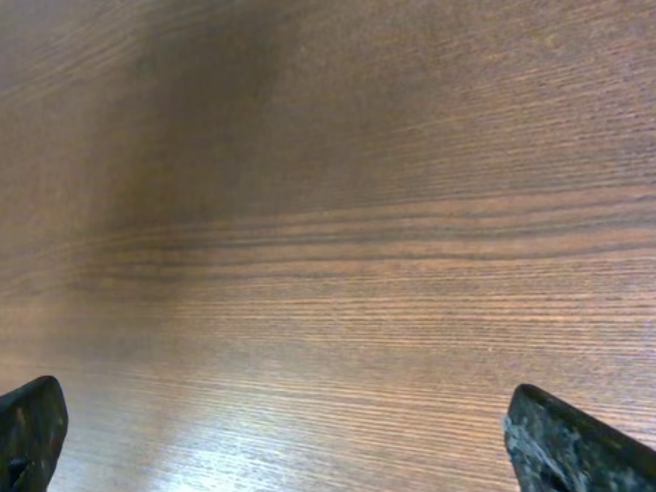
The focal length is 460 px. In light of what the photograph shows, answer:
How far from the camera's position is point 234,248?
0.926 feet

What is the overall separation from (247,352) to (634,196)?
0.211m

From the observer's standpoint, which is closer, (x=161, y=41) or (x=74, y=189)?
(x=161, y=41)

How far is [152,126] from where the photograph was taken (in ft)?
1.036

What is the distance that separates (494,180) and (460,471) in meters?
0.140

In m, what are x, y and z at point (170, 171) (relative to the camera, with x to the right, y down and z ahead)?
(-0.109, -0.051, 0.307)

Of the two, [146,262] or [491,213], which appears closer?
[491,213]

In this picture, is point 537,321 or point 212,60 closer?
point 537,321

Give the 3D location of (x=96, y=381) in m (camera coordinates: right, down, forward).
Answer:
(-0.181, 0.107, 0.340)

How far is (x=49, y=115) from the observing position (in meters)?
0.369

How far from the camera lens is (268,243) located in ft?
0.890

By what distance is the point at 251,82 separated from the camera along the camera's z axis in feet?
0.913

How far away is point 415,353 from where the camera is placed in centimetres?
23.3

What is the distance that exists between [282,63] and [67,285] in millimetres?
249

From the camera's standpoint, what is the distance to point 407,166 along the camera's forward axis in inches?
9.29

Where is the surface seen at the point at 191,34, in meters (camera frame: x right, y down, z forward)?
(-0.093, -0.144, 0.301)

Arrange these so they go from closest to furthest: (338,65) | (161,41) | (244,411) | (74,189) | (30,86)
(338,65) < (244,411) < (161,41) < (74,189) < (30,86)

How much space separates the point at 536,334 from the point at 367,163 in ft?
0.378

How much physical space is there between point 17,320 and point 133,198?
18.6 cm

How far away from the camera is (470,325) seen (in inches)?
8.75

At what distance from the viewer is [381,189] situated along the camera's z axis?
0.792ft

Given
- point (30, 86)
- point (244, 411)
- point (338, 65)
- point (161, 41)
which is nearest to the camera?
point (338, 65)

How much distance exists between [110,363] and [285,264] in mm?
175
